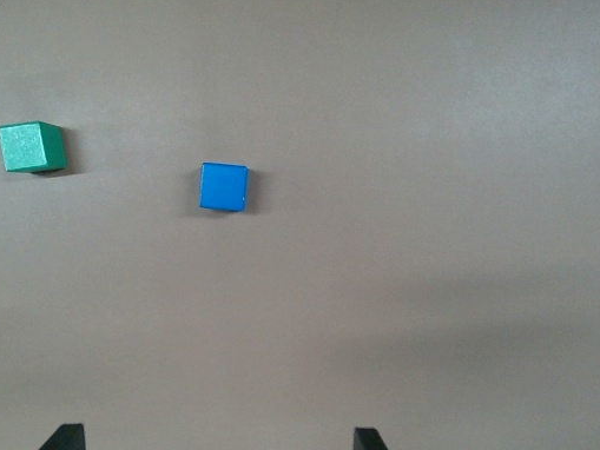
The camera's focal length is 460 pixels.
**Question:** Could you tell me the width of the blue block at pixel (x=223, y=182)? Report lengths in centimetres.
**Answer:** 4.9 centimetres.

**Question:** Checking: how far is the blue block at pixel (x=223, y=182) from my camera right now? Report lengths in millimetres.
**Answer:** 495 millimetres.

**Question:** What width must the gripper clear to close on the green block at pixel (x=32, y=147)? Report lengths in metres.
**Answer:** 0.065 metres.

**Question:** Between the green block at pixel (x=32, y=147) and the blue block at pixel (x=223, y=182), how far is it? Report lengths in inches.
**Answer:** 8.5 inches.

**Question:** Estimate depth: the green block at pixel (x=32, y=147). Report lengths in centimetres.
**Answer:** 50.0 centimetres.

